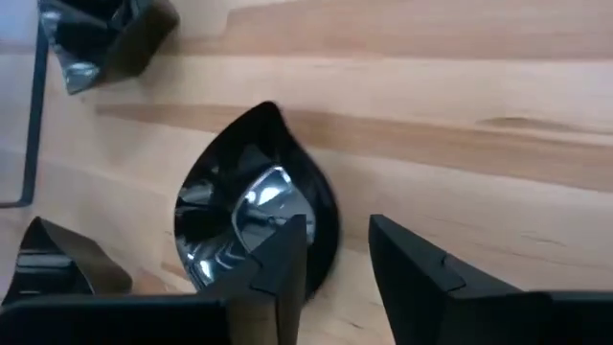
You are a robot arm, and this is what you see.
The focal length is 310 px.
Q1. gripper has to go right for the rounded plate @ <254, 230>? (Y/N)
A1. N

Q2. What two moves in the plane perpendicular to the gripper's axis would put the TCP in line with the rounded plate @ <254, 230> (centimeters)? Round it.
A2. Shift 4 centimeters to the left and 2 centimeters down.

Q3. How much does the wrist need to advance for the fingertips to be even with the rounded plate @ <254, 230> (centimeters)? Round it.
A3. 3 centimeters in the pointing direction.

